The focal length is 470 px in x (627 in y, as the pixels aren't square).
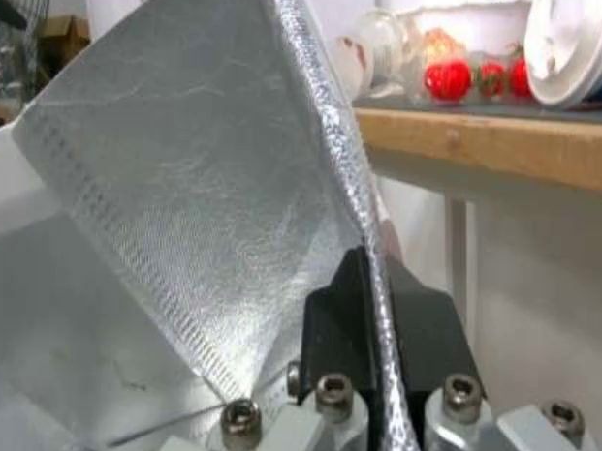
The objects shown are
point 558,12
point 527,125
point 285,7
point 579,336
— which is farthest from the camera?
point 579,336

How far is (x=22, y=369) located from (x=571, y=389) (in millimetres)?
1091

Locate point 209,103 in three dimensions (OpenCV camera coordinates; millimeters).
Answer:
(-34, -35, 186)

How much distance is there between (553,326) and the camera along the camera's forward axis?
1028 millimetres

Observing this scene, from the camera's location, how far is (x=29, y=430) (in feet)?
0.723

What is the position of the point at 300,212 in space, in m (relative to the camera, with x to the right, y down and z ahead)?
(0.000, -0.004, 0.187)

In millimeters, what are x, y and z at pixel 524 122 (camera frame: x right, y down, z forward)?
(139, -48, 285)

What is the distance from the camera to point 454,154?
0.321 meters

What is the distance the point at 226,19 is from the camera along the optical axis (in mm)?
180

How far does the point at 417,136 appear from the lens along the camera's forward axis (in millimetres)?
361

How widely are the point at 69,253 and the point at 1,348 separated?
5.1cm

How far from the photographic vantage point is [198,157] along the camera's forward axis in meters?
0.190

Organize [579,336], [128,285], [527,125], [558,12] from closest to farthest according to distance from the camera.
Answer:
[128,285], [527,125], [558,12], [579,336]

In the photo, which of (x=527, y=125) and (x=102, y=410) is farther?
(x=527, y=125)

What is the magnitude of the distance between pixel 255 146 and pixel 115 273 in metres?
0.072

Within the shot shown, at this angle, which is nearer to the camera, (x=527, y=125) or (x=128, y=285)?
(x=128, y=285)

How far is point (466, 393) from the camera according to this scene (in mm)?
94

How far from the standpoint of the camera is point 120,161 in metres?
0.191

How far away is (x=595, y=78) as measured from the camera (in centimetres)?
29.7

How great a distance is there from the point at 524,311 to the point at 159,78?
1108mm

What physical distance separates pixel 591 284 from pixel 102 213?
1010 mm

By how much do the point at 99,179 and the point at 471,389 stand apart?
156 mm

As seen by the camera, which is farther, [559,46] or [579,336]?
[579,336]
